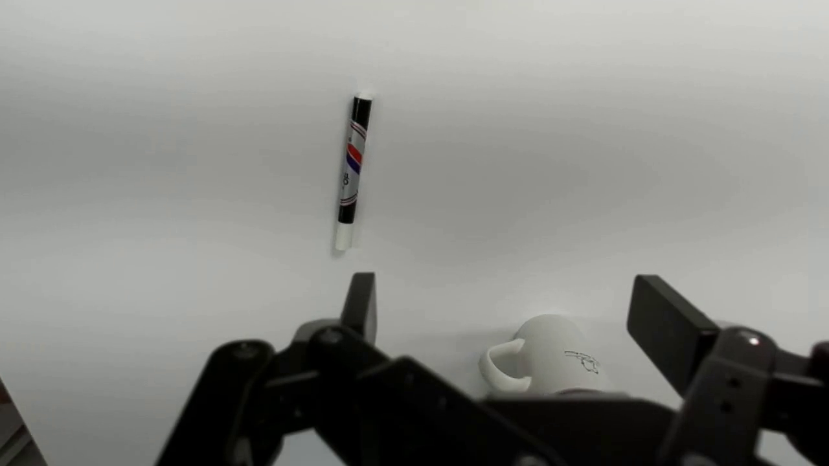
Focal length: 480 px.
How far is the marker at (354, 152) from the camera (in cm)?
45.0
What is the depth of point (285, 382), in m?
0.11
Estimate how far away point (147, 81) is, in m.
0.43
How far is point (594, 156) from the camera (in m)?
0.42
